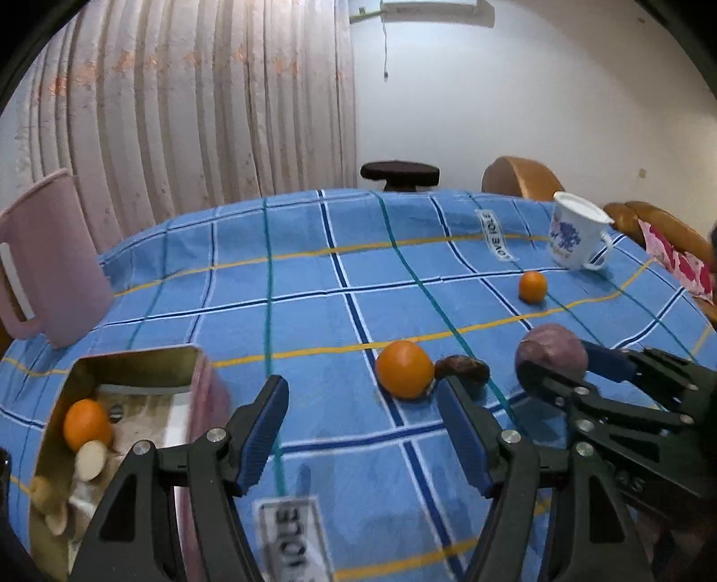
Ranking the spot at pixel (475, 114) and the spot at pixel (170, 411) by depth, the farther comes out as the spot at pixel (475, 114).
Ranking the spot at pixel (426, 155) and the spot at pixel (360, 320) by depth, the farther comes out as the spot at pixel (426, 155).
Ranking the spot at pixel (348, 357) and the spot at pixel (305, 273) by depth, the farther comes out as the spot at pixel (305, 273).
